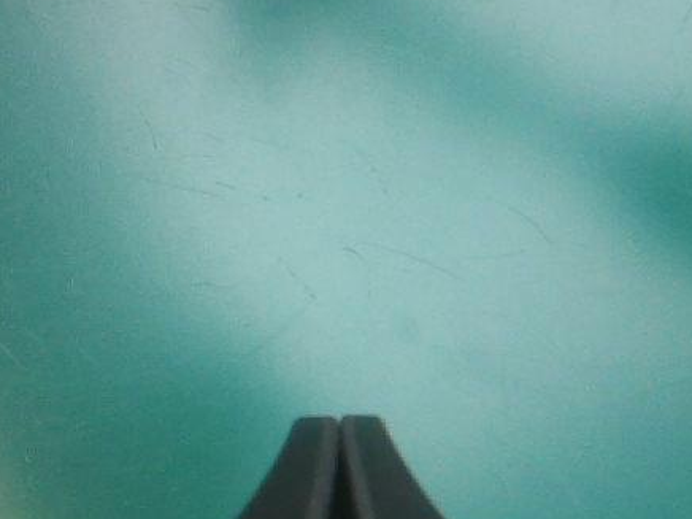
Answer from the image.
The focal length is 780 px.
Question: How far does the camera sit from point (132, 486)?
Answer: 30.5 centimeters.

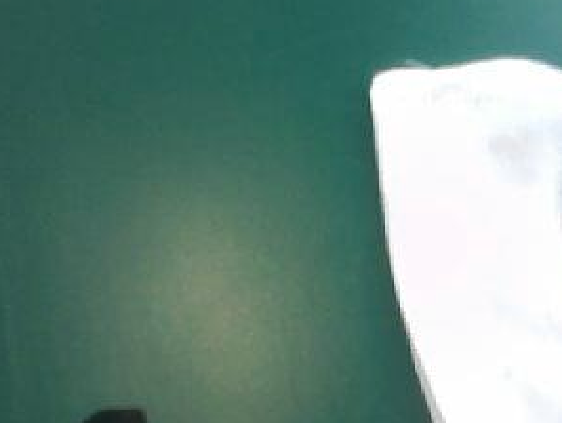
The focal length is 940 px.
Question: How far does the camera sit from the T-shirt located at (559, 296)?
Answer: 24.1 centimeters.

